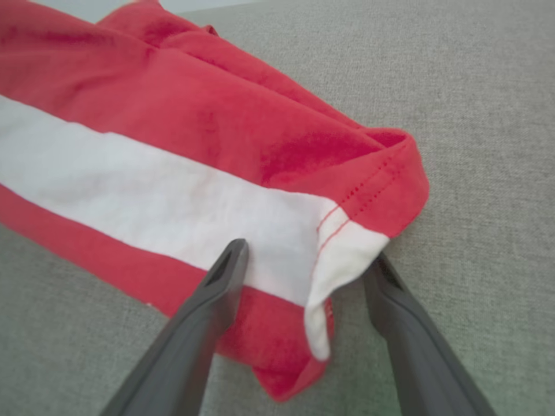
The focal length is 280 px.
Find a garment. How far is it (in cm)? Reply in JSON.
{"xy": [139, 146], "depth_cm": 10.6}
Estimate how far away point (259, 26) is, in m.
0.23
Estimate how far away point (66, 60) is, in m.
0.13
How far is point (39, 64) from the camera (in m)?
0.13
